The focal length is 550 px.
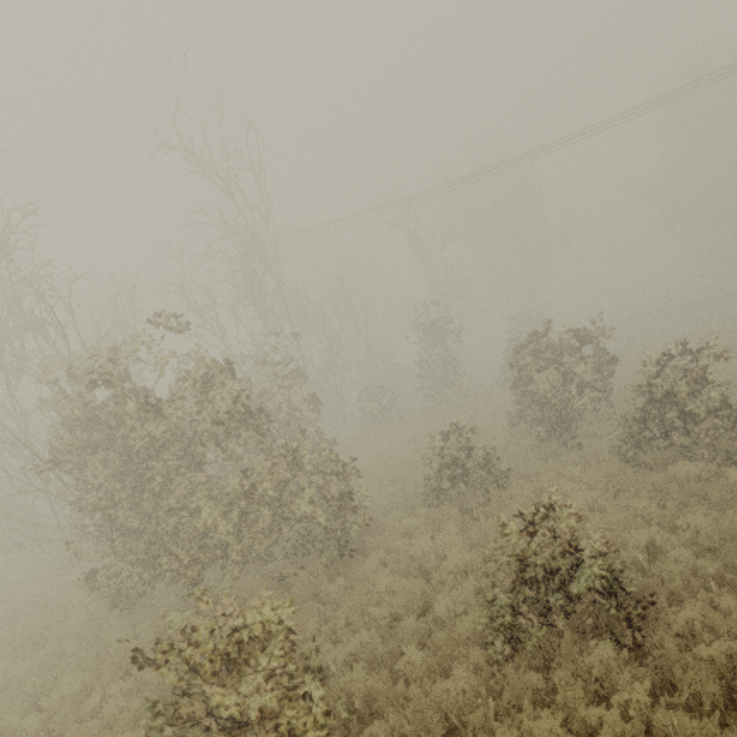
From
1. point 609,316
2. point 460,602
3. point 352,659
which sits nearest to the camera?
point 352,659

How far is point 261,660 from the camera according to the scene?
6109 mm

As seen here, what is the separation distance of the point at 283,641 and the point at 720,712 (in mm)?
4995

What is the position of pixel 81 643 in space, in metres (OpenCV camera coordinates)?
(-6.31, 6.07, 11.49)

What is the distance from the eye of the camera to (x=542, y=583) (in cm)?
732

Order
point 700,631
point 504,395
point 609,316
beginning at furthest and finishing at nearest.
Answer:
point 609,316 > point 504,395 > point 700,631

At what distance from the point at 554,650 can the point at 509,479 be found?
7.41m

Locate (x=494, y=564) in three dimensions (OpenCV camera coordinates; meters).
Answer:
(1.80, 2.86, 7.81)

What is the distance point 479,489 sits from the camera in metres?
13.7

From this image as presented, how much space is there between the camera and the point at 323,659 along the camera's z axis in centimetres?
843

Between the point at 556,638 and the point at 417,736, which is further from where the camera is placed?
the point at 556,638

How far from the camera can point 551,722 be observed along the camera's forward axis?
19.7 ft

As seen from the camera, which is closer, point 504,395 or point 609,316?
point 504,395

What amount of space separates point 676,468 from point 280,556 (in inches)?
356

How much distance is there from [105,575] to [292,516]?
4.20 meters

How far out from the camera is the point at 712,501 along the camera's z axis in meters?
10.3

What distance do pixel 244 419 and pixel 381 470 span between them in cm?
780

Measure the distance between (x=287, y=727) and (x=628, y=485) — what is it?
29.6 feet

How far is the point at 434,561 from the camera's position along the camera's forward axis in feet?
36.0

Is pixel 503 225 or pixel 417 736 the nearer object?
pixel 417 736
